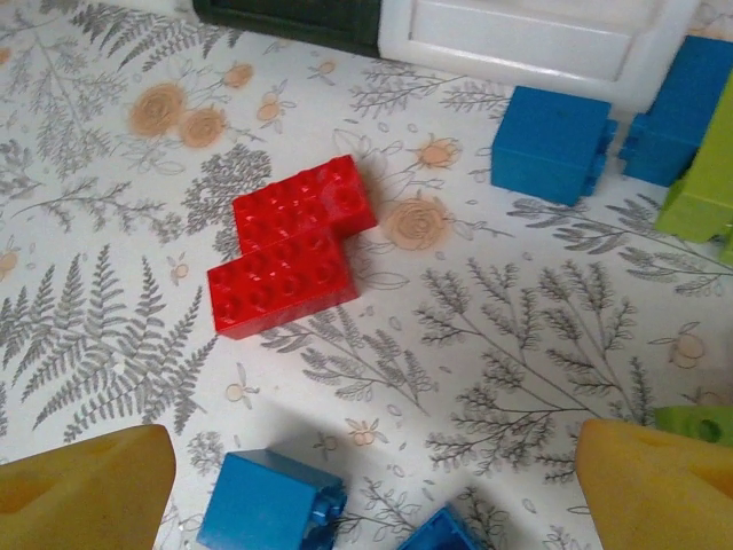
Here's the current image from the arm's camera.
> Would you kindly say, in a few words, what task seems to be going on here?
Picking up toy bricks
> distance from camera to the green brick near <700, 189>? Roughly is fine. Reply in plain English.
In camera coordinates, the green brick near <700, 189> has a depth of 0.16m.
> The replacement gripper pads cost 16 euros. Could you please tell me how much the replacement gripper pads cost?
The replacement gripper pads cost 16 euros.
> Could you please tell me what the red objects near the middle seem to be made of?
They seem to be made of shiny, hard plastic.
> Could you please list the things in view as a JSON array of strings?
["red toy bricks", "blue toy bricks", "yellow-green toy bricks", "yellow gripper fingers", "white tray-like object", "dark green object", "surface with a plant and flower pattern"]
